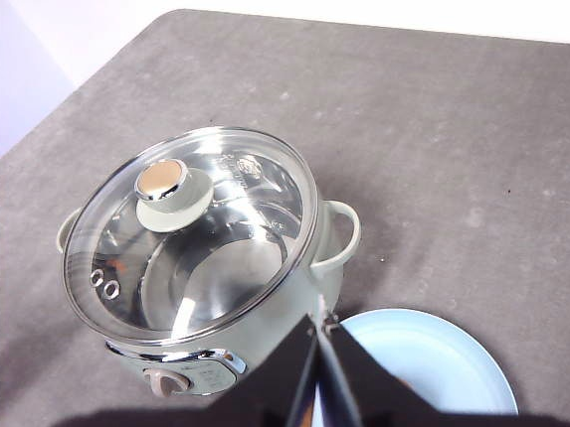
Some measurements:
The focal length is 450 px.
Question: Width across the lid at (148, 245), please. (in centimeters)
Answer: I'd put it at 23.2 cm.

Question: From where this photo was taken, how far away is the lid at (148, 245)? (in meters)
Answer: Roughly 0.486 m from the viewpoint.

